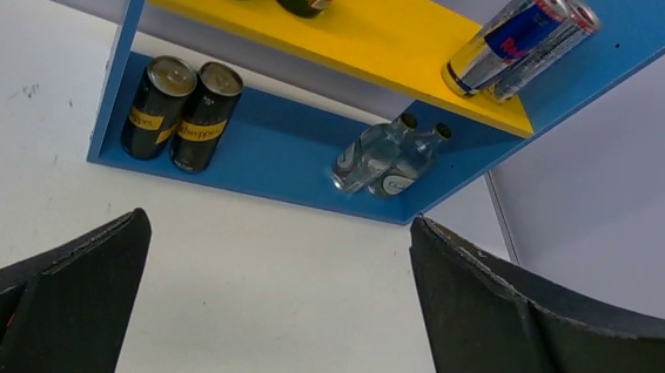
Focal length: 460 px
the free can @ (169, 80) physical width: 5 centimetres.
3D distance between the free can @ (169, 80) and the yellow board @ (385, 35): 25 centimetres.
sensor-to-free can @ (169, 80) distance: 49 centimetres.
